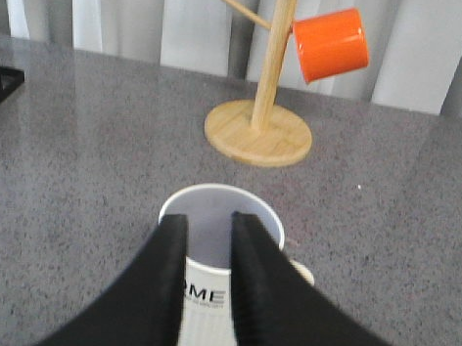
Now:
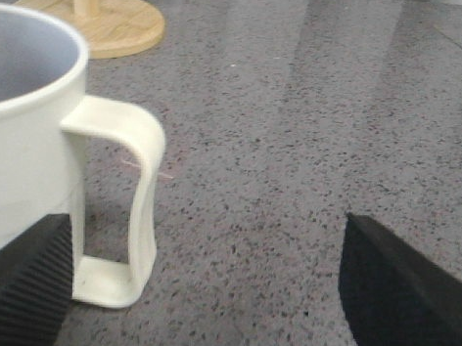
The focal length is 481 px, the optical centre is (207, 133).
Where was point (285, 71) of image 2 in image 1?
[398, 198]
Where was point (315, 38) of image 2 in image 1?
[430, 168]
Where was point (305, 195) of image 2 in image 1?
[392, 308]
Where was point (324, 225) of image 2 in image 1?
[399, 332]
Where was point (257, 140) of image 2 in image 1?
[367, 257]
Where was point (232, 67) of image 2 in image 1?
[358, 188]
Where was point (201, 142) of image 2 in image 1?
[327, 251]
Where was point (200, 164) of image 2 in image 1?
[325, 269]
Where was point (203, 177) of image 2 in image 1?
[326, 279]
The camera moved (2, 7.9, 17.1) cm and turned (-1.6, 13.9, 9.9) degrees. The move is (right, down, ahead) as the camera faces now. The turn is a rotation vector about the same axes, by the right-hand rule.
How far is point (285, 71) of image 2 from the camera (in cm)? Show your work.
Match in image 1: (398, 198)
Lens distortion: small
Without the rotation = (398, 198) rotated by (1.6, -13.9, -9.9) degrees = (279, 159)
Shift in y = 159 - 71 = 88 px
Pixels from centre = 159 - 133 = 26 px
Depth = (focal length * move down - pixels from centre * move ahead) / shift = (481 * 7.9 - 26 * 17.1) / 88 = (3799.9 - 444.6) / 88 = 3355.3 / 88 = 38.1 cm
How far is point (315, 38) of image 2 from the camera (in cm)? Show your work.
Match in image 1: (430, 168)
Lens distortion: small
Without the rotation = (430, 168) rotated by (1.6, -13.9, -9.9) degrees = (302, 126)
Shift in y = 126 - 38 = 88 px
Pixels from centre = 126 - 133 = -7 px
Depth = (focal length * move down - pixels from centre * move ahead) / shift = (481 * 7.9 - (-7) * 17.1) / 88 = (3799.9 - (-119.7)) / 88 = 3919.6 / 88 = 44.5 cm
